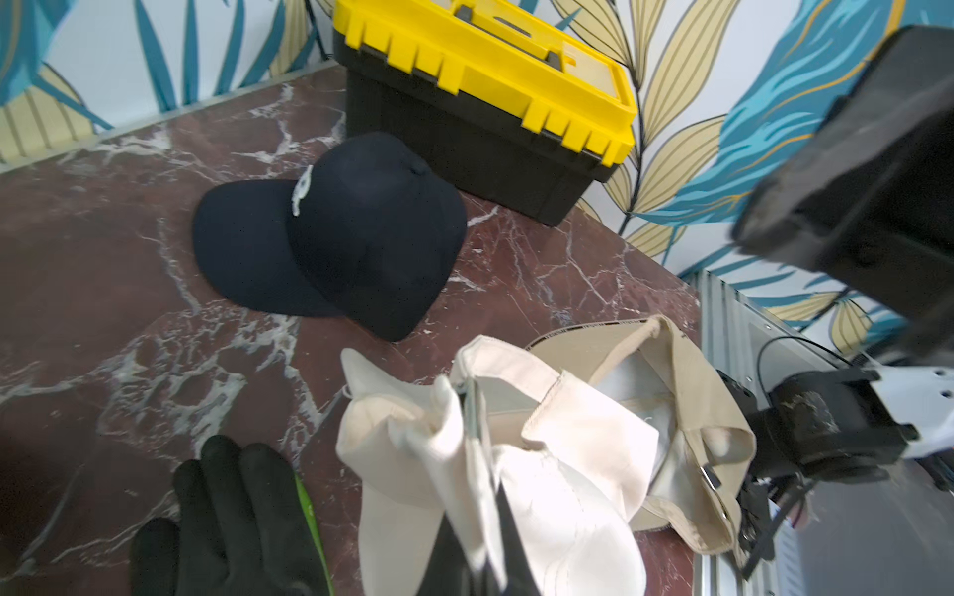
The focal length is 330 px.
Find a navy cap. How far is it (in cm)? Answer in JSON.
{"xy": [351, 232], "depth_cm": 27.4}
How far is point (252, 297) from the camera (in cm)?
30.0
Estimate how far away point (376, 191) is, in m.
0.281
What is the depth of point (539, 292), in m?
0.441
